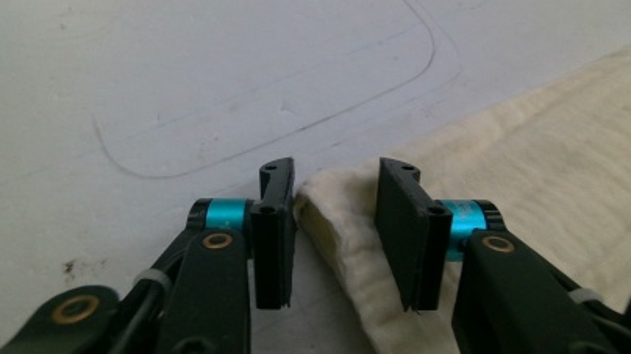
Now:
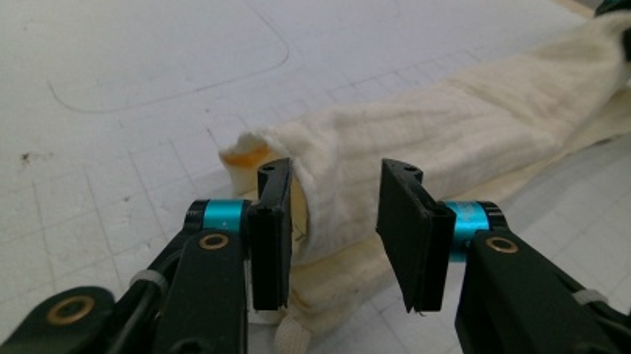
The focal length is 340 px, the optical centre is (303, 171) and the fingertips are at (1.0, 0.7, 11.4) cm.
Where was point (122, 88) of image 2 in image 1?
[193, 129]
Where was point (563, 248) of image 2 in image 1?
out of view
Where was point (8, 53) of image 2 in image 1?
[43, 73]
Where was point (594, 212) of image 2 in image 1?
out of view
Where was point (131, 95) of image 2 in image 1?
[207, 143]
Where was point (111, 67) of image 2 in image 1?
[176, 90]
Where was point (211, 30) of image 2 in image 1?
[313, 10]
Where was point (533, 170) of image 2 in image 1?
out of view
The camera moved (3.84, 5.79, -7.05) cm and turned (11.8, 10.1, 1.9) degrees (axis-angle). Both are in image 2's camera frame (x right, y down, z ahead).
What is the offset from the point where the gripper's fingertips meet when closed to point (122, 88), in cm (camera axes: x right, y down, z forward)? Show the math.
In image 1: (193, 129)
Lens distortion: small
Without the rotation = (193, 129) rotated by (-11.8, -10.1, -1.9) degrees = (122, 204)
Parallax in y = 204 − 88 = 116 px
Pixels from centre = 204 − 171 = 33 px
Depth = (focal length × move down − pixels from centre × move ahead) ÷ parallax = (340 × 5.79 − 33 × (-7.05)) ÷ 116 = (1968.6 − (-232.65)) ÷ 116 = 2201.25 ÷ 116 = 19.0 cm
Right of the camera = (x − centre x) × depth ÷ focal length = (122 − 303) × 19.0 ÷ 340 = -10.1 cm
Down from the camera = (y − centre y) × depth ÷ focal length = (88 − 171) × 19.0 ÷ 340 = -4.6 cm
From the fingertips = (right, down, depth) − fingertips = (-10.1, -4.6, 19.0) − (1.0, 0.7, 11.4) = (-11.1, -5.3, 7.6) cm
Between the fingers? no
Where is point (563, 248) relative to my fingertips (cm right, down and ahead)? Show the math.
In image 1: out of view, so can't triangulate
Depth ≈ 16.4 cm
Right of the camera ≈ 12.7 cm
Down from the camera ≈ 3.8 cm
From the fingertips = (right, down, depth) − fingertips = (12.7, 3.8, 16.4) − (1.0, 0.7, 11.4) = (11.7, 3.1, 5.0) cm
Between the fingers? no
